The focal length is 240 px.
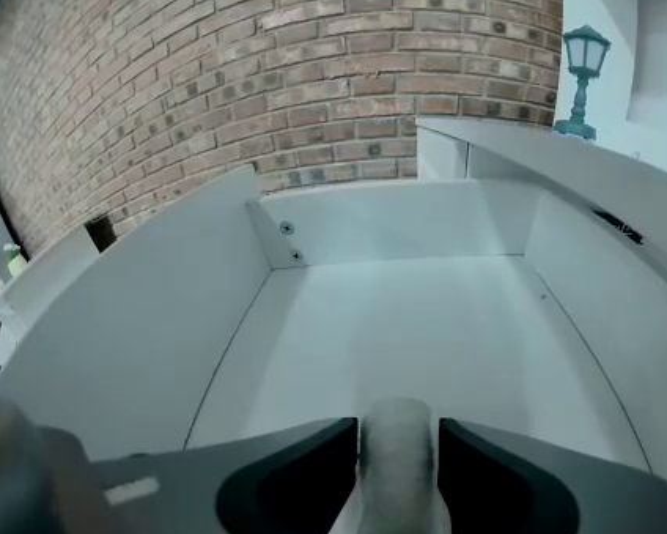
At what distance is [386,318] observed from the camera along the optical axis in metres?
0.18

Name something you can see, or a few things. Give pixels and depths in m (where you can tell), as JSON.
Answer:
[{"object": "little teal lamp", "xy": [584, 62]}, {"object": "open white desk drawer", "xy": [403, 304], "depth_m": 0.187}]

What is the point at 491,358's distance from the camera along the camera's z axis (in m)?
0.12

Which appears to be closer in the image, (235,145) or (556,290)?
(556,290)

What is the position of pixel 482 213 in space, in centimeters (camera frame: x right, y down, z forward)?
(14.1, -5.8, 20.3)

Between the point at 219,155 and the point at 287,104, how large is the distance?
0.28 m

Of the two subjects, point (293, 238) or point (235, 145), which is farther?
point (235, 145)

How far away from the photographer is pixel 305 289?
23.5 centimetres

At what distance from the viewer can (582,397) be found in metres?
0.08

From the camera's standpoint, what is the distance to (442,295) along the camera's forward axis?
0.18 meters

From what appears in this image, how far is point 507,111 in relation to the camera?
52.4 centimetres

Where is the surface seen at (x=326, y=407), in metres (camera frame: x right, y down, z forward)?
(-0.008, 0.082, 0.129)

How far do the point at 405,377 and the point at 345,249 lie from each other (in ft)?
0.49

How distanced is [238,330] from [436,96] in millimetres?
730

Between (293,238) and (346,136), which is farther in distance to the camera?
(346,136)

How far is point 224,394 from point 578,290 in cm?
27.5

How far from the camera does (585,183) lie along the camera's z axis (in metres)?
0.07

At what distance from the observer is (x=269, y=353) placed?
0.582 ft
